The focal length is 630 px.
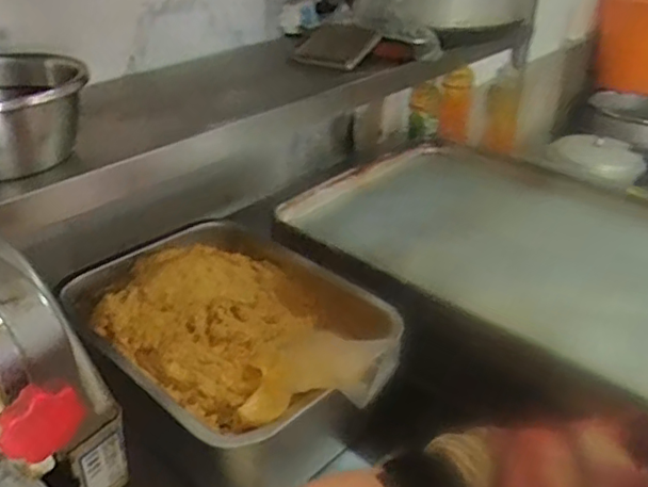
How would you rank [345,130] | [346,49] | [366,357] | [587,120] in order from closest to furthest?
1. [366,357]
2. [346,49]
3. [345,130]
4. [587,120]

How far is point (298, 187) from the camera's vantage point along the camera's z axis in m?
1.297

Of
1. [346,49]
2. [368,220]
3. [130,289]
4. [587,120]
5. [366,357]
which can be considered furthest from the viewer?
[587,120]

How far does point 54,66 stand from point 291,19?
52.1 cm

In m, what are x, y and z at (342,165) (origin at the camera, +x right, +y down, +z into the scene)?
(0.040, -0.166, 1.349)

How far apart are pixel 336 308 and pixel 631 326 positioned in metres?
0.348

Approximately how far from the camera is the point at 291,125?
1.242 m

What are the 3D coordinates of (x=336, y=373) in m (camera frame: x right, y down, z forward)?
(0.011, 0.119, 0.576)

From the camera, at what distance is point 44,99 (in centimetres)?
62.4

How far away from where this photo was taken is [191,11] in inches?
39.70

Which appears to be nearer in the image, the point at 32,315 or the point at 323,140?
the point at 32,315

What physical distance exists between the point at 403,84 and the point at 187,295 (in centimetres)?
55.2

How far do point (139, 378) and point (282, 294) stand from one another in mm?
222

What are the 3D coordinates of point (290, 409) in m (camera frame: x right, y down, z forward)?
(-0.030, 0.148, 0.564)

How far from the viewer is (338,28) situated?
1.028 meters

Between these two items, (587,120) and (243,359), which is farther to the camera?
(587,120)

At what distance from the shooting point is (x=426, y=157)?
1.106 metres

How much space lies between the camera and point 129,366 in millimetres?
616

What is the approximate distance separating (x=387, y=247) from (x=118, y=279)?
34.8 centimetres

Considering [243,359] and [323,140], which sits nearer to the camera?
[243,359]

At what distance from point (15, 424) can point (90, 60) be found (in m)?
0.729

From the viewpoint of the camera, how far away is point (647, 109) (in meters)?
2.412

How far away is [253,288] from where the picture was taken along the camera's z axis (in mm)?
785
